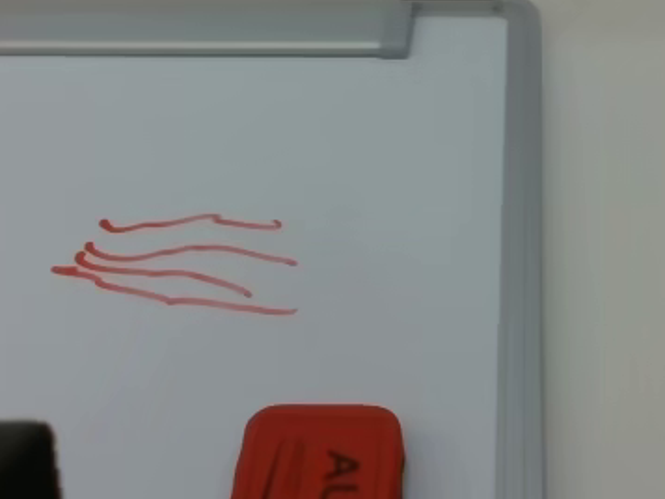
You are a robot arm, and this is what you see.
Operator: Depth of the point at column 380, row 41 from the viewer? Tell me briefly.
Robot: Maybe 59.7 cm.
Operator: From this vantage point, how far off is the point at column 235, row 280? Answer in a sentence.
Robot: It's 50.2 cm away.
Operator: Is the point at column 79, row 257 more in the foreground than the point at column 328, row 473? Yes or no?
Robot: No.
Operator: What's the distance from my viewpoint to the point at column 174, row 410? Tell me briefly.
Robot: About 46.2 cm.
Operator: Estimate how far the point at column 235, row 280 lies from the point at column 526, row 4 in the physical scene. Answer in a sentence.
Robot: That's roughly 23.7 cm.
Operator: The point at column 328, row 473 from the point at column 174, row 410, distance? Answer in a sentence.
Robot: The distance is about 8.5 cm.
Operator: What's the z-distance of the point at column 598, row 127 from the camera? Answer in a sentence.
Robot: The depth is 54.9 cm.
Operator: Estimate the distance from the camera to the point at column 526, row 4. Tell me briefly.
Robot: Roughly 61.2 cm.
